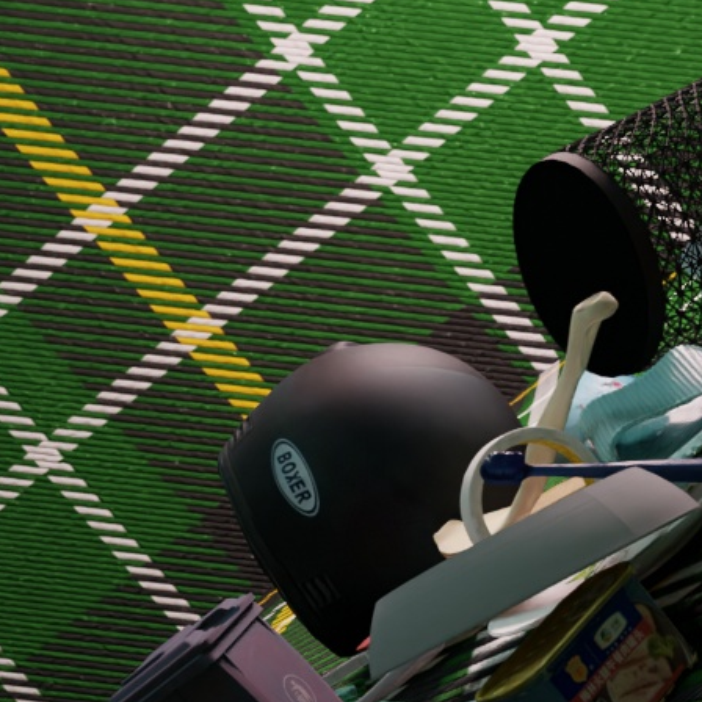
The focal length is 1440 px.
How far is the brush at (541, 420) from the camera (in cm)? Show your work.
Edges: (611, 294), (450, 555)
True size parallel to the image plane ≈ 20.3 cm
Size in the image = √((611 − 450)² + (555 − 294)²) = 307 px
Distance from the camera = focal length × true size ÷ size in the image = 1440 × 20.3 ÷ 307 = 95.2 cm
